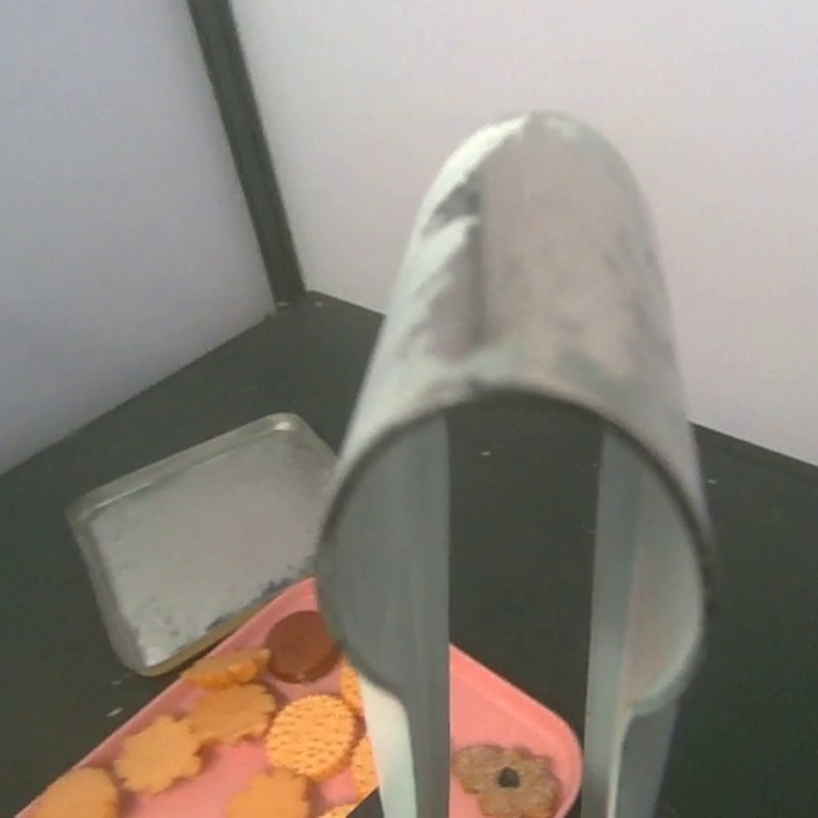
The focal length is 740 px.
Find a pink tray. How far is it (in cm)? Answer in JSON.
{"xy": [500, 716], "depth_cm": 39.7}
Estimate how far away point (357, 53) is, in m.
0.615
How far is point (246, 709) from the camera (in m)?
0.399
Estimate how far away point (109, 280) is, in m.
0.693
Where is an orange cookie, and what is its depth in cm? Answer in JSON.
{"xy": [314, 725], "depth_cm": 39.2}
